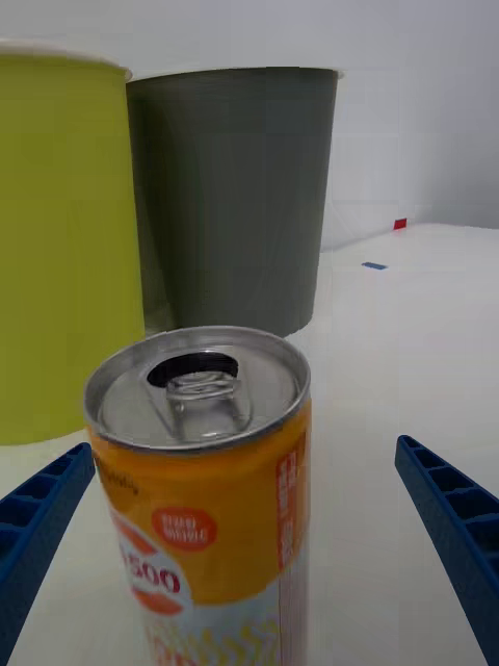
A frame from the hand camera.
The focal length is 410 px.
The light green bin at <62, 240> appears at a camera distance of 240 millimeters.
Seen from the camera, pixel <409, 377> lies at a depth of 333 millimeters.
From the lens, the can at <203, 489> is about 76 millimeters away.
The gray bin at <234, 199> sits 332 millimeters from the camera.
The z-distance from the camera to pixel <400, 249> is 674 millimeters.
